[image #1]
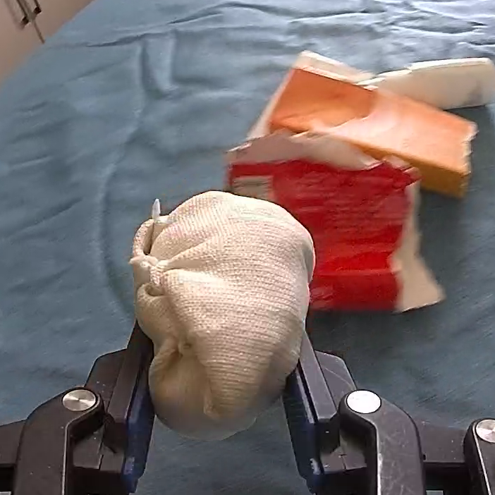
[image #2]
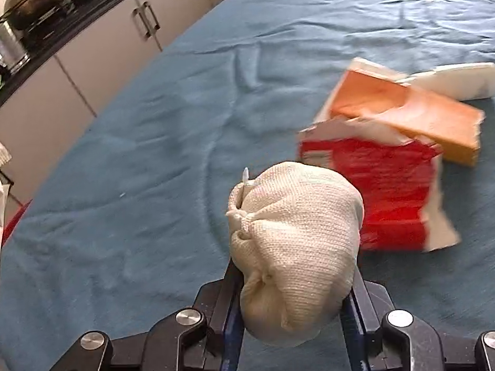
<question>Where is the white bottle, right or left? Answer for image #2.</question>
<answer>right</answer>
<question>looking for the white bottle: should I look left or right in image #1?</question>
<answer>right</answer>
